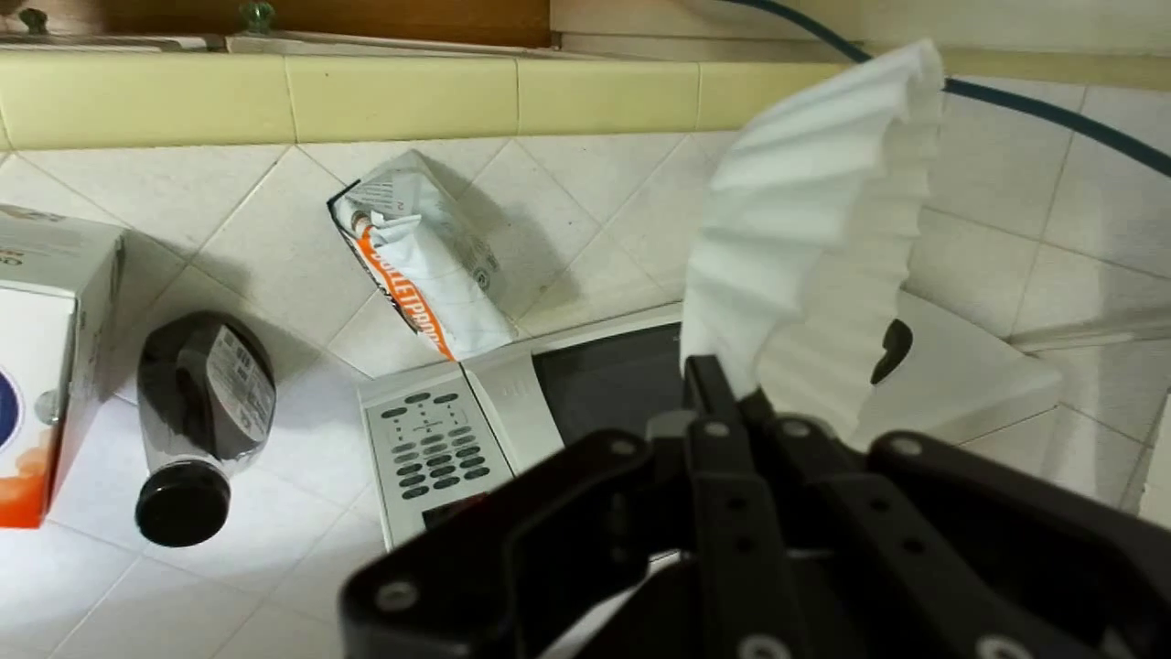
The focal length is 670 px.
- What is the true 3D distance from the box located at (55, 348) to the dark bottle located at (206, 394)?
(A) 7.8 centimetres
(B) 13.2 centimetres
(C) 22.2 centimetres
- (A)
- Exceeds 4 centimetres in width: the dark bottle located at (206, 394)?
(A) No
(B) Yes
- (B)
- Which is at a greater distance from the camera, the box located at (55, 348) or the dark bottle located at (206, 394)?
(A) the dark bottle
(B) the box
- (A)
